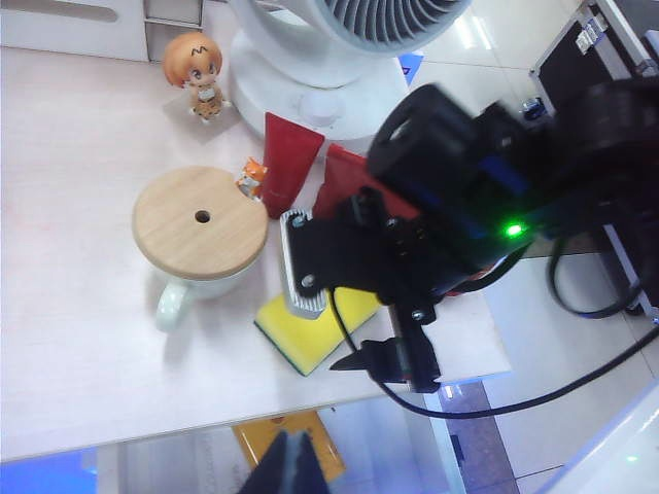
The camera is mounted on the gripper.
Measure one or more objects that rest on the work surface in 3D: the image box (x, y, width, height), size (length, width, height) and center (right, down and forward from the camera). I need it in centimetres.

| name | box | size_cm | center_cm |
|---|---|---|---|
| orange-haired anime figurine | [163, 32, 59, 90] | [5.5, 3.2, 9.8] | [-13.8, -16.3, 48.2] |

